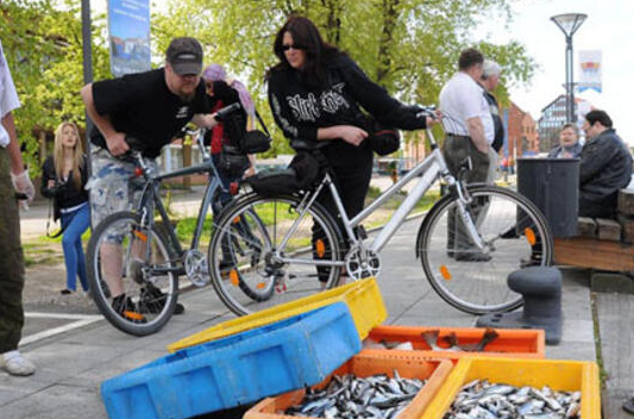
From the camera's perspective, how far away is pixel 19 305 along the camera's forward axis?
3847 mm

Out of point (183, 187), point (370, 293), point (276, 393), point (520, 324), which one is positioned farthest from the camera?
point (183, 187)

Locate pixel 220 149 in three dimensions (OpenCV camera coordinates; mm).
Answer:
(-721, -449, 5420)

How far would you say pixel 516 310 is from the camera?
484 cm

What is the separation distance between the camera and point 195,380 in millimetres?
2785

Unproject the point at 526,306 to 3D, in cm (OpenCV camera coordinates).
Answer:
(126, 58, 438)

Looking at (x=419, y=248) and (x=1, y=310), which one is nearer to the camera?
(x=1, y=310)

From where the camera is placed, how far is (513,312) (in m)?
4.63

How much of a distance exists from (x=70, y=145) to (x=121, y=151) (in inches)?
102

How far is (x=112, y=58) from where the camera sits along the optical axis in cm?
565

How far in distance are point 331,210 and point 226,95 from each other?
133 cm

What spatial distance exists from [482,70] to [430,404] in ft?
18.6

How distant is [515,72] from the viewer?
22.8 m

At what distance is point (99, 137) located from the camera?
473cm

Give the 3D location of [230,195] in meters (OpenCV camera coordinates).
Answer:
(-0.65, -0.10, 5.43)

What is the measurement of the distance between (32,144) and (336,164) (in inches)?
239

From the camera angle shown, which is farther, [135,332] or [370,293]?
[135,332]

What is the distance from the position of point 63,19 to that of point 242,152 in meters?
7.74

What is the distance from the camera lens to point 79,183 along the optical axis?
22.2 ft

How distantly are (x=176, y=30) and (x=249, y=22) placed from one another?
87.8 inches

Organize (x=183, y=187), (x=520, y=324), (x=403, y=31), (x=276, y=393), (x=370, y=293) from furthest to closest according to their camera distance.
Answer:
(x=183, y=187), (x=403, y=31), (x=520, y=324), (x=370, y=293), (x=276, y=393)

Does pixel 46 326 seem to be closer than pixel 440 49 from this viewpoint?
Yes

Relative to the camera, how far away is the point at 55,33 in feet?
53.5
